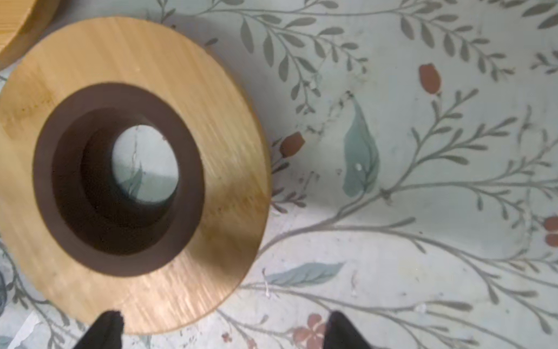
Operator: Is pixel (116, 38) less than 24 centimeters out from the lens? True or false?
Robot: True.
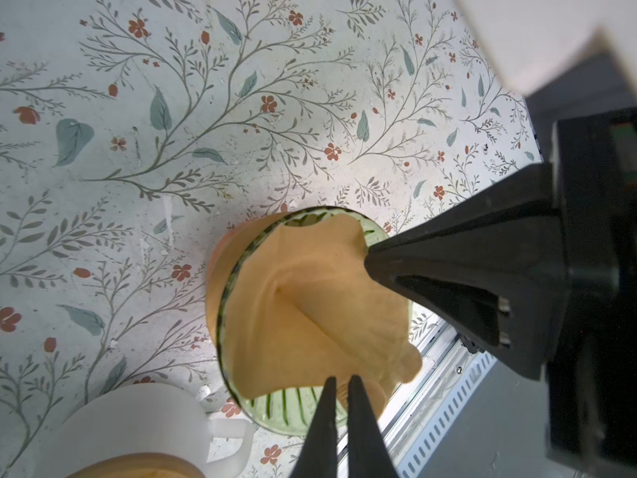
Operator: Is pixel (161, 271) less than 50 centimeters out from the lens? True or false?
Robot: True.
